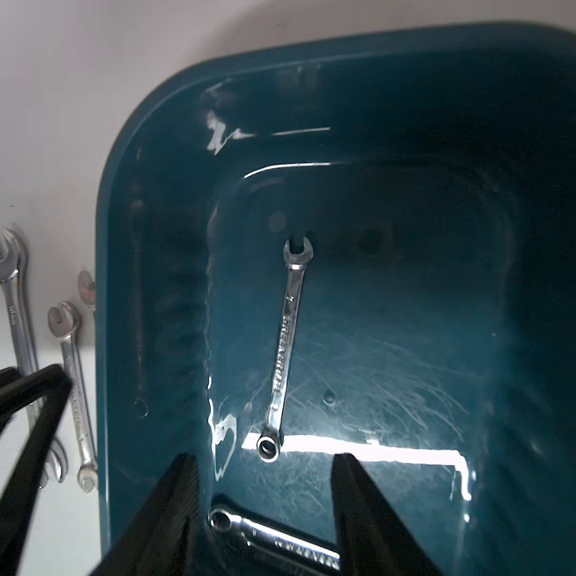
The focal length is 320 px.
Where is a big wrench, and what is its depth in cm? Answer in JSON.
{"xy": [63, 317], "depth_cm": 21.8}
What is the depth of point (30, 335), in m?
0.231
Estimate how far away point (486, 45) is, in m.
0.076
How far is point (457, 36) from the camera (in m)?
0.077
